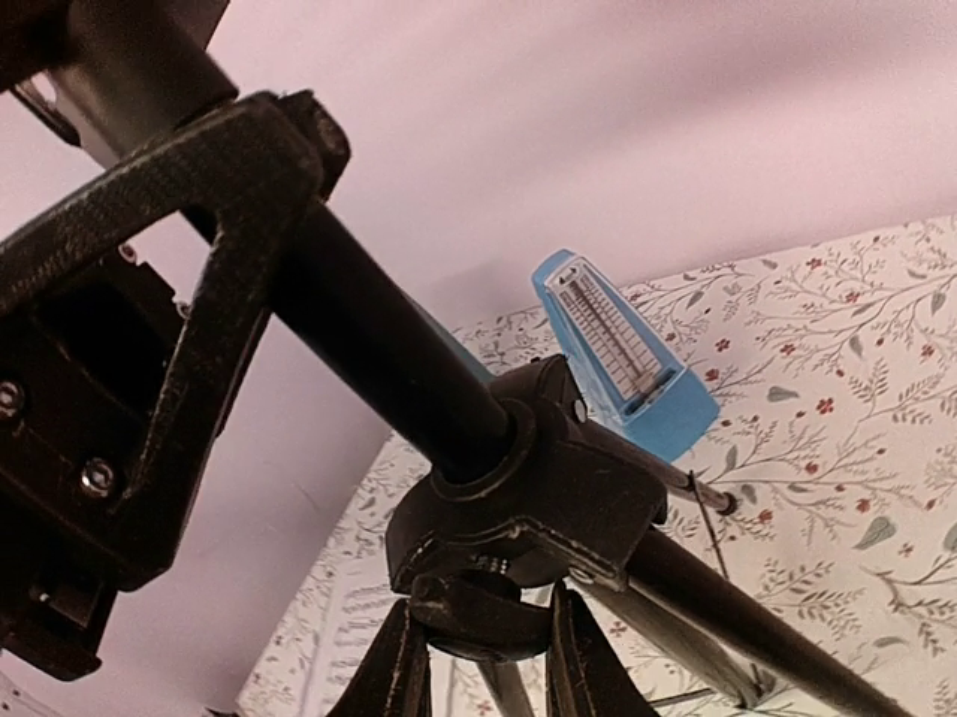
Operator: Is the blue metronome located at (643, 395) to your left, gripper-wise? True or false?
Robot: false
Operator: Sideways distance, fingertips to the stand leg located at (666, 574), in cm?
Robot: It's 3.6 cm to the right.
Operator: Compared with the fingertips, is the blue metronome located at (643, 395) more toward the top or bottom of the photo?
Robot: The blue metronome located at (643, 395) is nearer the top of the photo than the fingertips.
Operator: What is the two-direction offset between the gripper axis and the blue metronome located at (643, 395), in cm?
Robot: Move 13.8 cm to the right and 11.9 cm down.
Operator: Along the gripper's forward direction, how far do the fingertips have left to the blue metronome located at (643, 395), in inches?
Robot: 11.8 in more.
